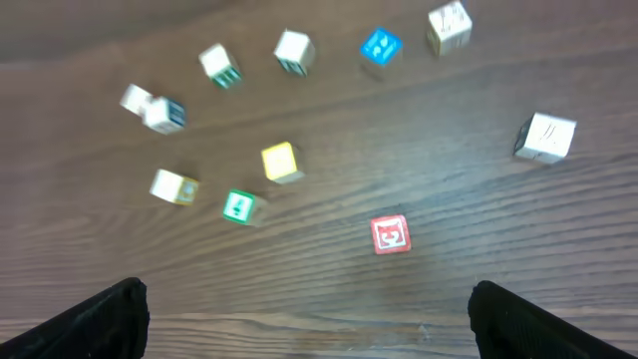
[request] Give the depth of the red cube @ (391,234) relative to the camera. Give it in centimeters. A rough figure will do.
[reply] 27 centimeters
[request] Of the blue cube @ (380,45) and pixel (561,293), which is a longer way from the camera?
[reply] the blue cube @ (380,45)
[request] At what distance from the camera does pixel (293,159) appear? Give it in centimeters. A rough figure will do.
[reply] 31 centimeters
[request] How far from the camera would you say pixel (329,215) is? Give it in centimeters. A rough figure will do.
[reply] 32 centimeters
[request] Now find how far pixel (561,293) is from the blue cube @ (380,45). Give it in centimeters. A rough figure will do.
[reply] 26 centimeters
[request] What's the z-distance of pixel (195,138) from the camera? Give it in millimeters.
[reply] 387 millimeters
